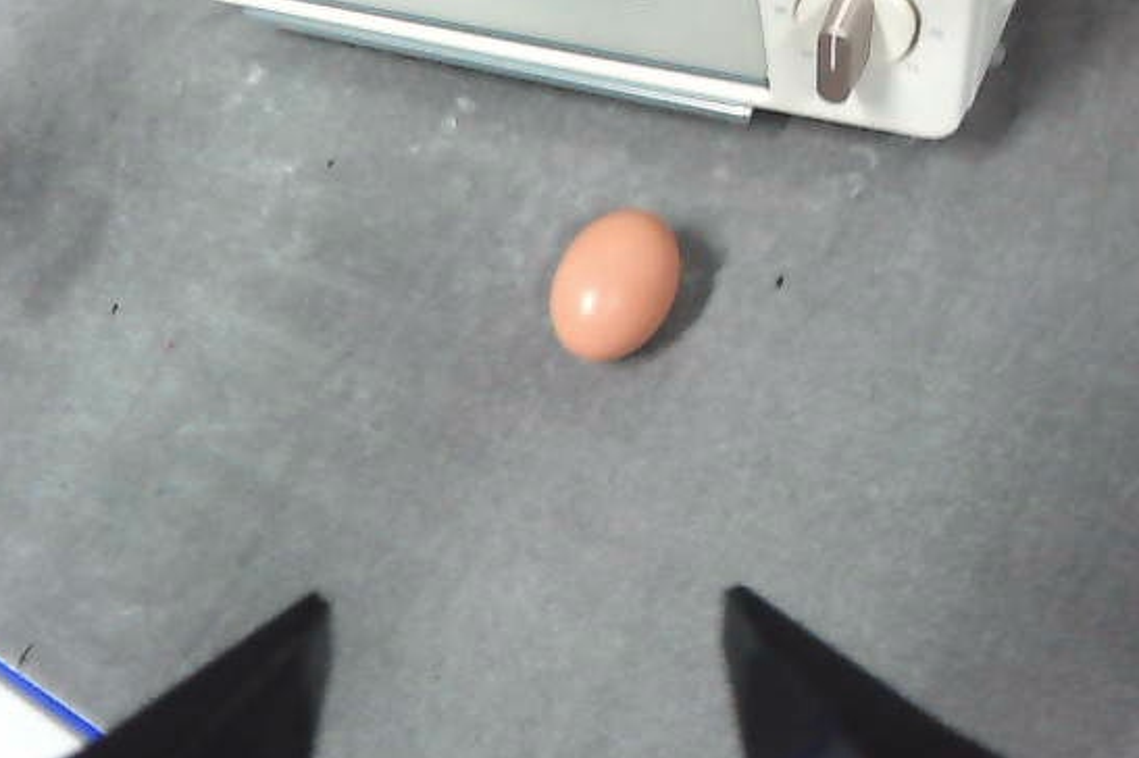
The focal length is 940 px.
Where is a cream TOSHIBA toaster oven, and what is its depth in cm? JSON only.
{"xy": [848, 11], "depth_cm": 26.7}
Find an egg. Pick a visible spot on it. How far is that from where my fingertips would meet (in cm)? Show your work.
Where the fingertips would meet: pixel (532, 620), depth ≈ 12.3 cm
Egg: pixel (617, 278), depth ≈ 32.3 cm
Forward = object depth - fingertip depth = 32.3 - 12.3 = 20.0 cm
Right of the fingertips ≈ 3.1 cm
Down from the fingertips ≈ -7.0 cm
Straight-line distance = √(forward² + right² + down²) = √(20.0² + 3.1² + (-7.0)²) = 21.4 cm
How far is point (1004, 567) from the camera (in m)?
0.28
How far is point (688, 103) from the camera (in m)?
0.36
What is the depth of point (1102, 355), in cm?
29.8
